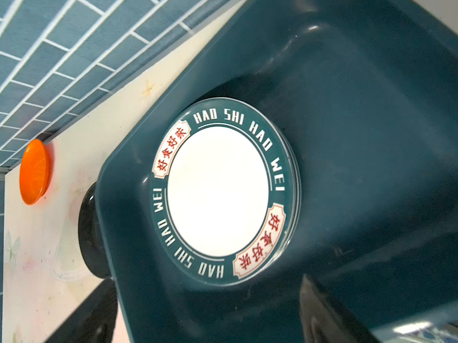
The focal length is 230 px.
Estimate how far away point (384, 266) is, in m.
0.188
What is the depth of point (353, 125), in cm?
21.8
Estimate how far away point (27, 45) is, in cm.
34.4
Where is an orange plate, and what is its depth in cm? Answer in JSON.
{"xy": [34, 172], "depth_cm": 59.0}
